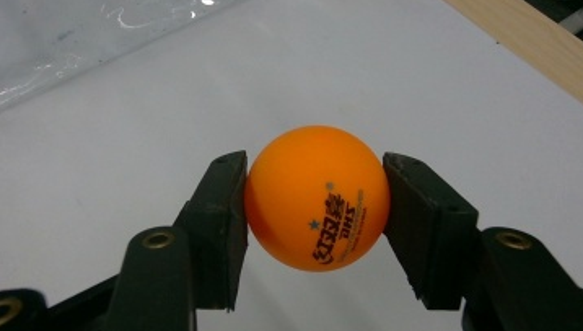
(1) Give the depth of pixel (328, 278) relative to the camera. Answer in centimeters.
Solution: It's roughly 18.0 cm from the lens.
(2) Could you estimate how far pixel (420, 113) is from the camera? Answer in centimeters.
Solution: Looks like 23.2 cm.
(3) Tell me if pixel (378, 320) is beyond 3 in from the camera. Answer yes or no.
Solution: Yes.
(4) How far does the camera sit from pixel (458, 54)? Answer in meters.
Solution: Close to 0.259 m.
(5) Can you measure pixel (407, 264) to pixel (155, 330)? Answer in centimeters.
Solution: 5.6 cm or so.
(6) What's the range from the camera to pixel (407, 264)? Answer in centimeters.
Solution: That's 8.1 cm.
